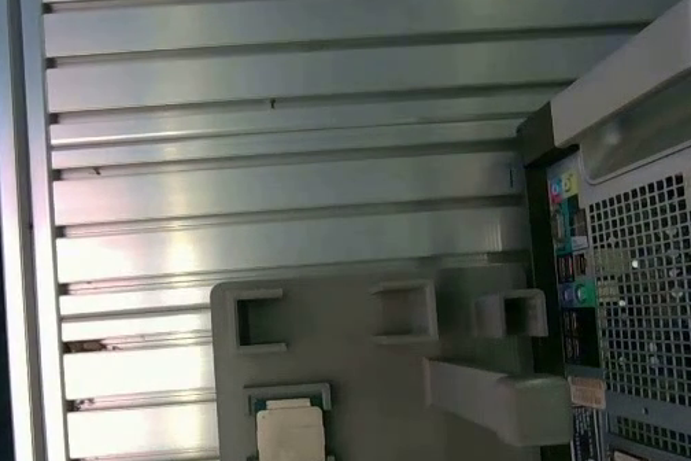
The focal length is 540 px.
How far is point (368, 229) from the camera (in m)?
0.376
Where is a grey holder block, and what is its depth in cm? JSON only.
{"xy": [525, 408], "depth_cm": 22.9}
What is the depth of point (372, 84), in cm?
38.0
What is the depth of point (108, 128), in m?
0.374
